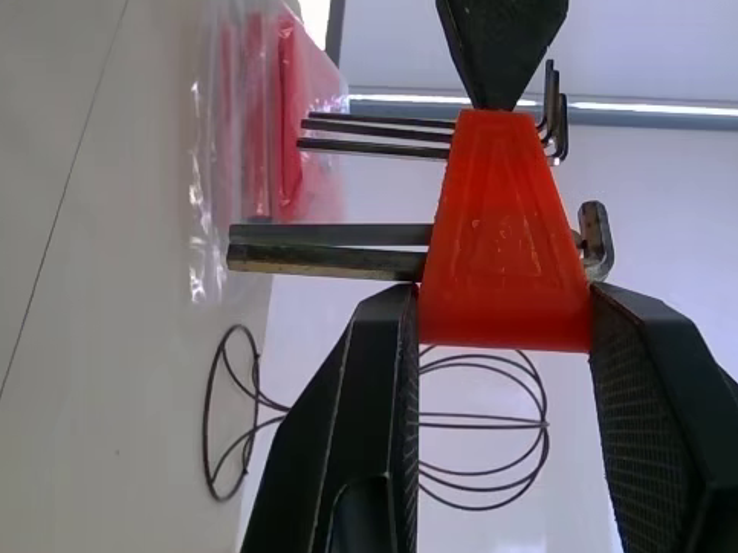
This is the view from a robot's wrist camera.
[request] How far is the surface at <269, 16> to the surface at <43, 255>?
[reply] Looks like 10.7 in.
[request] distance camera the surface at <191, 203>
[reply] Its depth is about 15.6 in.
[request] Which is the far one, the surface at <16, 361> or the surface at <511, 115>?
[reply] The surface at <16, 361>, by depth.
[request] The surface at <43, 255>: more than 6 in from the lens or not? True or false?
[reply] True
